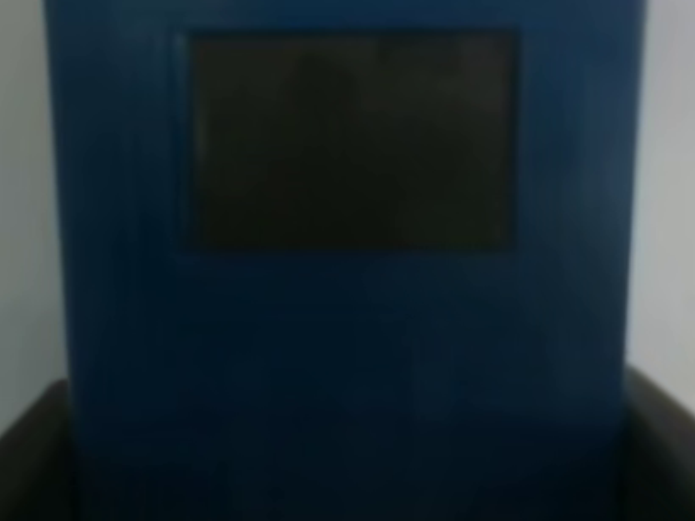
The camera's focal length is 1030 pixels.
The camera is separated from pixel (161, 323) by 9.6 cm.
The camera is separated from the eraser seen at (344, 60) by 9.1 cm.
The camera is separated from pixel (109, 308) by 9.5 cm.
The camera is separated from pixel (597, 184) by 9.5 cm.
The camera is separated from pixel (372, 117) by 9.3 cm.
